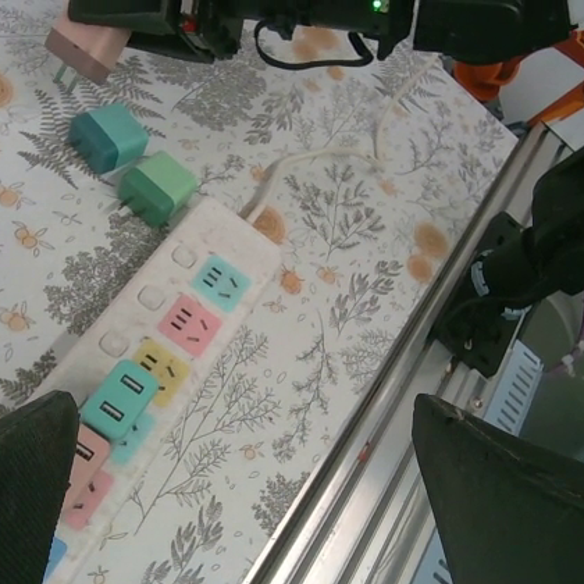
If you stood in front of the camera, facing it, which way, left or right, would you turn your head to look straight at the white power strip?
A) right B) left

A) right

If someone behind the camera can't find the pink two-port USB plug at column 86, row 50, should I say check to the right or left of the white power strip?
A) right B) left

B) left

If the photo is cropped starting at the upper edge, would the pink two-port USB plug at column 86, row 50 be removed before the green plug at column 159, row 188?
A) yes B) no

A) yes

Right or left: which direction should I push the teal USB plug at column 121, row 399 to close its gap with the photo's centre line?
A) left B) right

B) right

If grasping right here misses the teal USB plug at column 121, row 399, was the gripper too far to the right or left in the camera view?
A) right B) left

A) right

